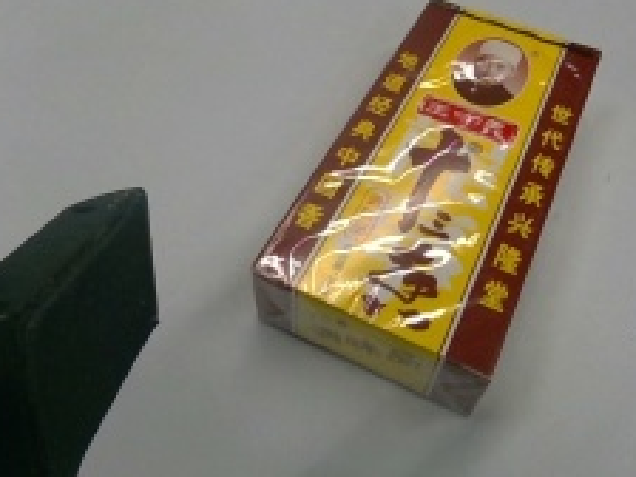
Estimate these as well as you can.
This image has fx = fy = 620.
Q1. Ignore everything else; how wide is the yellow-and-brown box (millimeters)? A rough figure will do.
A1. 56

